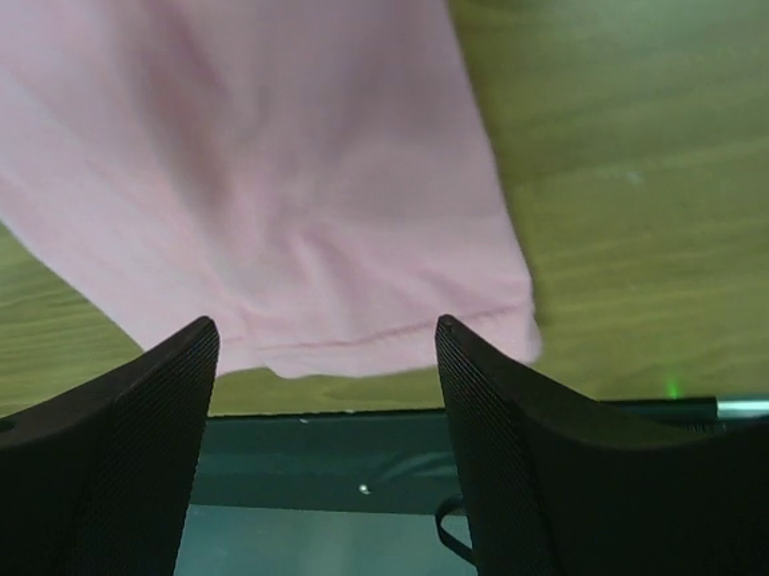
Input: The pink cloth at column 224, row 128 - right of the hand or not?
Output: no
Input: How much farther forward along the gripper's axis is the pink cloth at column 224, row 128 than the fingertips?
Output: 0.063 metres
